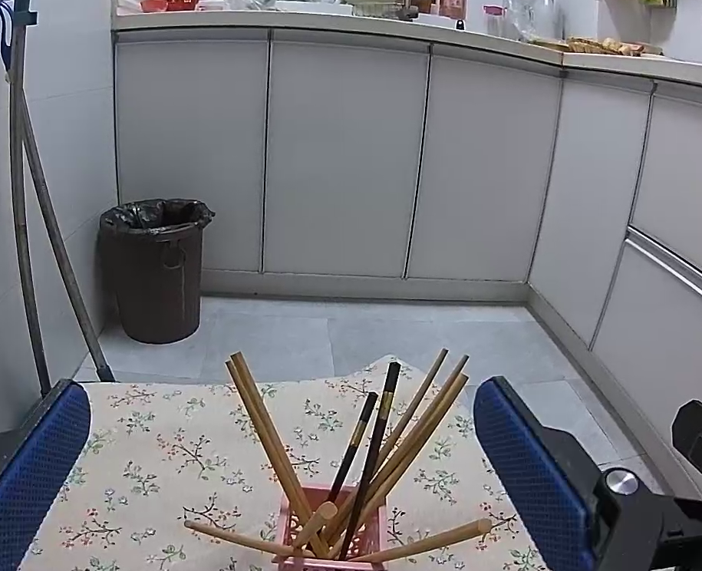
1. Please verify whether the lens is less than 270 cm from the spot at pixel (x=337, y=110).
Yes
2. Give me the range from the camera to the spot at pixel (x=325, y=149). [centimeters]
116.4
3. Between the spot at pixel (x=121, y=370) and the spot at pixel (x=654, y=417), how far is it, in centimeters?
117.1
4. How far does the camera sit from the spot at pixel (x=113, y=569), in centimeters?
31.7
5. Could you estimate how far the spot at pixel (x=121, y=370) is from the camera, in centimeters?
96.5
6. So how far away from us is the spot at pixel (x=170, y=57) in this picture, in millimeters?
1003
